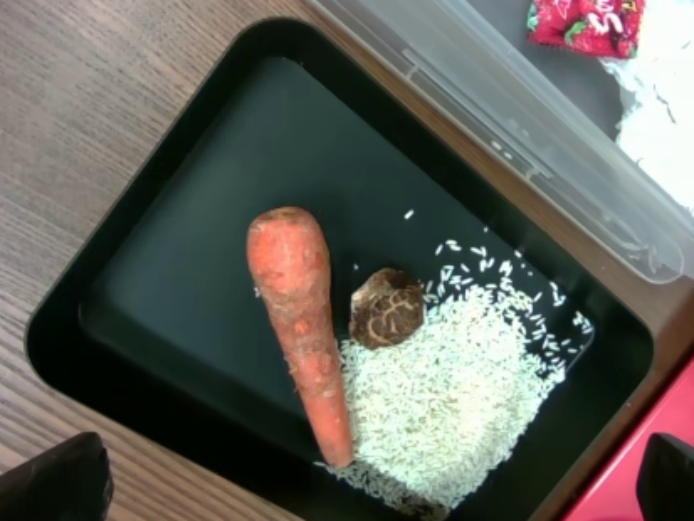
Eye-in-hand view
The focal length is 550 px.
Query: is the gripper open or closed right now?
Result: open
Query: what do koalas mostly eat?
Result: koalas mostly eat eucalyptus leaves.
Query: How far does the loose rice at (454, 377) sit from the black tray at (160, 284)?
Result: 0.168 meters
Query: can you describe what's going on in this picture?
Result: a black tray sits on a wood-grain surface, holding a carrot, a brown cracked-looking piece that resembles a dried mushroom, and a pile of white rice. a clear plastic container is next to it, with a red wrapped item and something white near the top right. dark gripper tips show at the bottom corners, and there's a bright pinkish-red object at the lower right.
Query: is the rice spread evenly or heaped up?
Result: heaped to one side, with some scattered grains
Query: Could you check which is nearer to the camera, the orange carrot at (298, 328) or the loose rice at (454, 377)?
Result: the orange carrot
